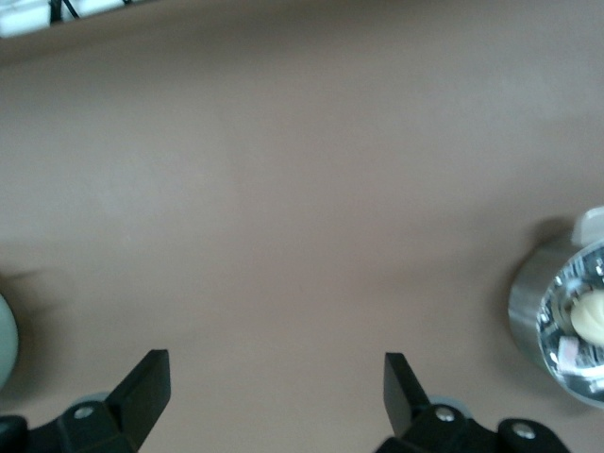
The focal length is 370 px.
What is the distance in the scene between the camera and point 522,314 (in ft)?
1.704

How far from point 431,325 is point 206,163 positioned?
42.4 cm

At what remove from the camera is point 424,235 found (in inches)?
21.60

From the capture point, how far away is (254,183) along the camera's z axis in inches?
21.38

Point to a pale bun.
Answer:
(590,316)

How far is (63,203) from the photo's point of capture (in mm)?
553

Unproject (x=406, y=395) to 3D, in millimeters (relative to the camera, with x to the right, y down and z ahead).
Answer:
(33, 54, 116)

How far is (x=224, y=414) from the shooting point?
23.27 inches

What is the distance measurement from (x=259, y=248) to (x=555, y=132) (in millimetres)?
467

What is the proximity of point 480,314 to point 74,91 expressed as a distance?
70.0 cm

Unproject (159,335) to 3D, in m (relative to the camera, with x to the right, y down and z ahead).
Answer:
(-0.229, 0.170, 0.576)

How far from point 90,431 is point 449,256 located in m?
0.533

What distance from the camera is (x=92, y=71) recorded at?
529 mm

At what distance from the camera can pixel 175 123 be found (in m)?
0.535

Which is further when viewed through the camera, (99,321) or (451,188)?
(99,321)

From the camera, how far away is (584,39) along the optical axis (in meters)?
0.511

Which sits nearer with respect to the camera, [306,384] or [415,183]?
[415,183]

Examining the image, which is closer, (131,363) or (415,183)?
(415,183)
